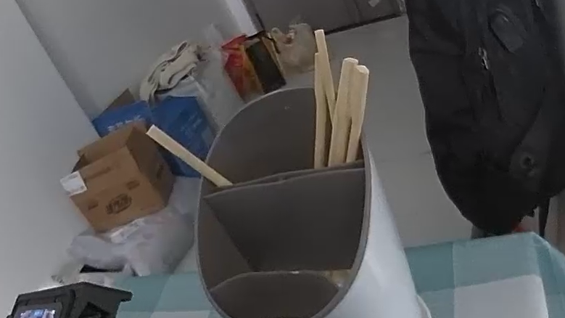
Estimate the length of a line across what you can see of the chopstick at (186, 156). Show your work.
True size ~ 5.9 cm
Opposite edges: (148, 128), (227, 186)
Size in pixels = sqrt((227 - 148)**2 + (186 - 128)**2) = 98 px
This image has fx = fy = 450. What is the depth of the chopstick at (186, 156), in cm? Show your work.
Depth = focal length * true size / size in pixels = 450 * 5.9 / 98 = 27.1 cm
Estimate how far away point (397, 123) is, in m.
1.322
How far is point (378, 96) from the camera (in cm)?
152.2
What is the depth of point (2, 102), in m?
1.114
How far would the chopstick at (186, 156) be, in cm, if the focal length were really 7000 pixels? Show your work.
Depth = focal length * true size / size in pixels = 7000 * 5.9 / 98 = 421.4 cm
